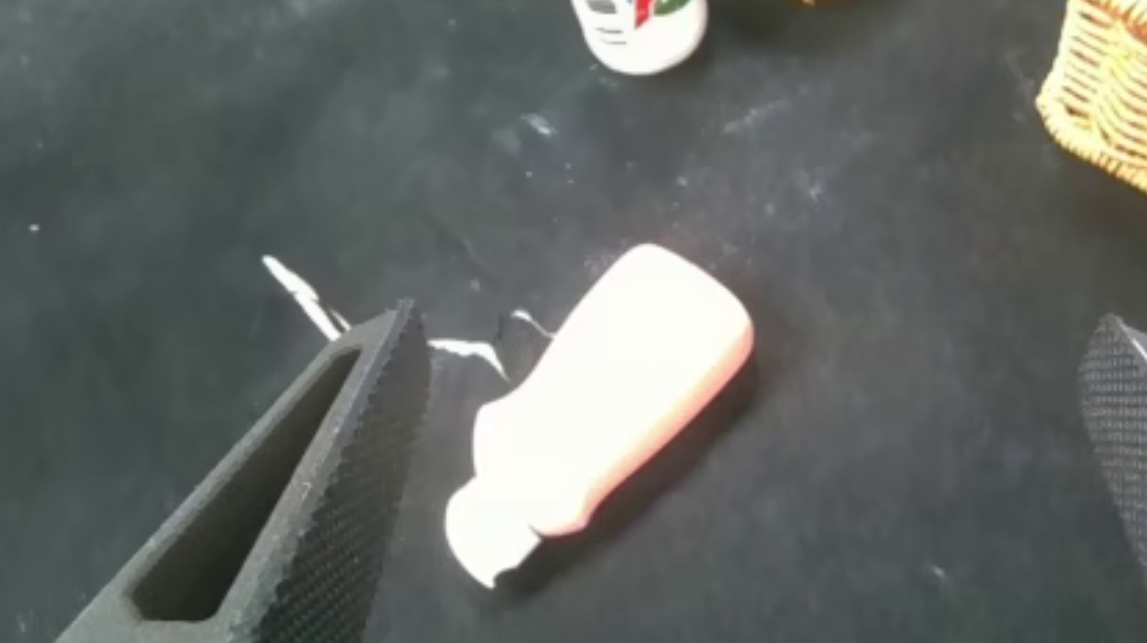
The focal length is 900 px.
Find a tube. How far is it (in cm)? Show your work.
Position in the image: (597, 406)
Endpoints: (450, 545), (715, 280)
Size in the image = sqrt((715 - 450)^2 + (545 - 280)^2) = 375 px
Physical size ≈ 11.6 cm
Depth = focal length * physical size / size in the image = 900 * 11.6 / 375 = 27.8 cm
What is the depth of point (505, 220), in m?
0.35
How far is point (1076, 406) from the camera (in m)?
0.27
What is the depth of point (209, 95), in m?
0.42
